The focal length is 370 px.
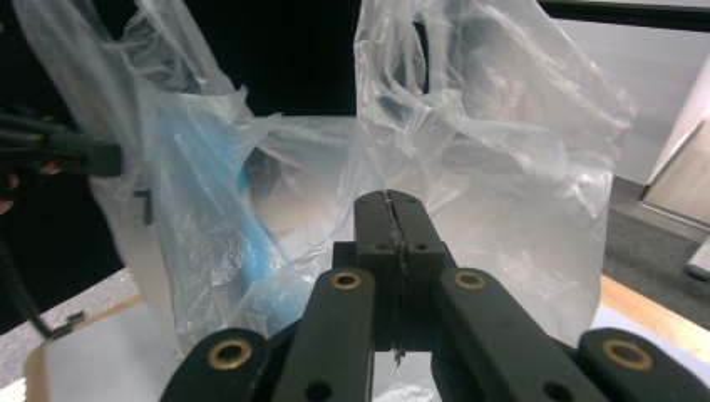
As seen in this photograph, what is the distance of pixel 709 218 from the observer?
54.12 inches

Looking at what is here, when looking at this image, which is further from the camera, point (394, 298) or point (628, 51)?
point (628, 51)

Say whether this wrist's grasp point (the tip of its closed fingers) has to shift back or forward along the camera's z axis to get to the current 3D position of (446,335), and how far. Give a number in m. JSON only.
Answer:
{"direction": "back", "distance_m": 0.041}

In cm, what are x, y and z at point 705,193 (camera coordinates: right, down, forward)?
(144.4, -2.9, 148.8)

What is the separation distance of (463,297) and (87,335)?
0.49 m

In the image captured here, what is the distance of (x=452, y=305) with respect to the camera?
0.07 meters

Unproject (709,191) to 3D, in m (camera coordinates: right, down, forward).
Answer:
(1.463, -0.036, 1.493)

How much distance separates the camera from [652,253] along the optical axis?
49.71 inches

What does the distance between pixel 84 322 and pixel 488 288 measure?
1.705 ft

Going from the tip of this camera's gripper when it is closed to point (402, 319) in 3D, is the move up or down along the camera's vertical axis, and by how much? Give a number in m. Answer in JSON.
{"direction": "down", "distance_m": 0.020}

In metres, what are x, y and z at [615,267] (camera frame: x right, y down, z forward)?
(0.890, 0.228, 1.231)

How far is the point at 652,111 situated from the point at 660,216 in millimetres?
409

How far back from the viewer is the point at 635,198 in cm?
148.9

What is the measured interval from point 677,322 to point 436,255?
46.0 cm

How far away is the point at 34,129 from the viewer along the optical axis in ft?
0.82

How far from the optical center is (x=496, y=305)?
63 mm

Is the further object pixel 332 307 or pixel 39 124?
pixel 39 124

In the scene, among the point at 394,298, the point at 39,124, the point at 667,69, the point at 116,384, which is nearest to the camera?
the point at 394,298

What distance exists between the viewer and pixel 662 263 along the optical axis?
1226 mm

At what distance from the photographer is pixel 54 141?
0.821 ft

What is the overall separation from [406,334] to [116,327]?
457 mm

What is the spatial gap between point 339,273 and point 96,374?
43.1 centimetres

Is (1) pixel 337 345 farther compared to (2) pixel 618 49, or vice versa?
(2) pixel 618 49

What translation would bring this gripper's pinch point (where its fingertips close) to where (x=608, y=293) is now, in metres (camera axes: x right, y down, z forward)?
(0.281, 0.100, 0.299)

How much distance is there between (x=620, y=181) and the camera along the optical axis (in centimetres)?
152.4

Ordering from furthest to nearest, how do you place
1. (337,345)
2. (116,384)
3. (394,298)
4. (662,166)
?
(662,166), (116,384), (394,298), (337,345)

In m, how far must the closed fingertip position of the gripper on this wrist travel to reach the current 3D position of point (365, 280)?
0.04
